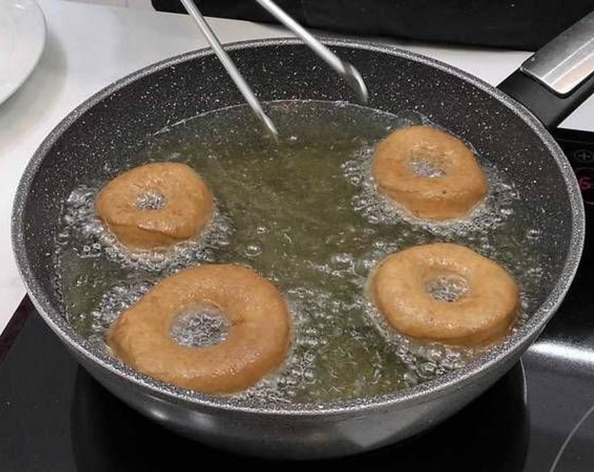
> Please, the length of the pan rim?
26.2 centimetres
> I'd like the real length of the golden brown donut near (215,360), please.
8.9 centimetres
